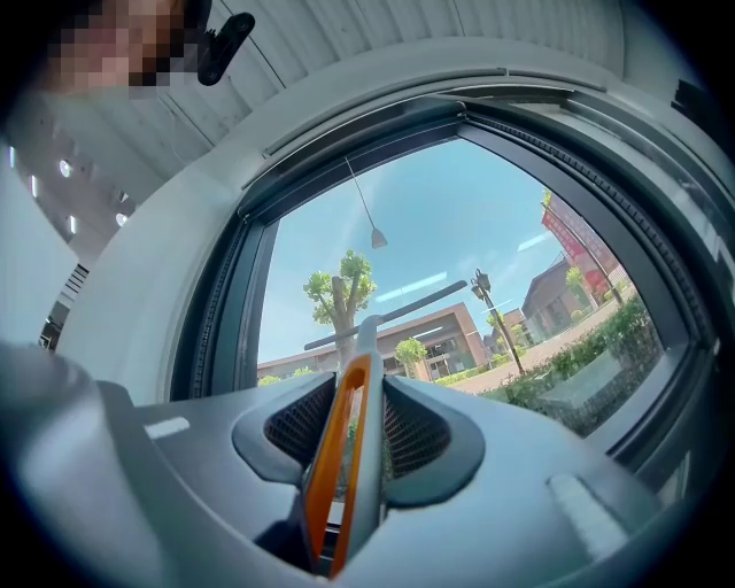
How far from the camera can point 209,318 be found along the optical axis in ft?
1.02

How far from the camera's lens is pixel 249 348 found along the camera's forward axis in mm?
381

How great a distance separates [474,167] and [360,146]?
32.1cm

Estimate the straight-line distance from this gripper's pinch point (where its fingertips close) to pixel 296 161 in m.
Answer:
0.72

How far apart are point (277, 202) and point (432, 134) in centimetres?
52.9

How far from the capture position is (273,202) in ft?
1.60

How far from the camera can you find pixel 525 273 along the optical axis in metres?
0.22

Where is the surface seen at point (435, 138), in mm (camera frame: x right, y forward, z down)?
(226, 416, -477)

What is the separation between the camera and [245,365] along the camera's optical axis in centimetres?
35.0

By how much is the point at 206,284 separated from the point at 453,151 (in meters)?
0.80

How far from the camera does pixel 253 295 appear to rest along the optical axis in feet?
1.49

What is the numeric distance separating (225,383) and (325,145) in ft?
2.51

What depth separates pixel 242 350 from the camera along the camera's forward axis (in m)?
0.36

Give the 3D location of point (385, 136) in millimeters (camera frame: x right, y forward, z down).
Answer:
(62, 397, -441)

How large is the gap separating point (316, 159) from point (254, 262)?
0.38m

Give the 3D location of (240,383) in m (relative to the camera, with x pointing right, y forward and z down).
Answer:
(-0.279, 0.317, 0.211)

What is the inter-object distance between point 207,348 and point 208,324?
5.4 centimetres

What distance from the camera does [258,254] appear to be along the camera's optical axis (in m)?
0.53

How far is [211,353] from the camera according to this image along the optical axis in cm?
28.4
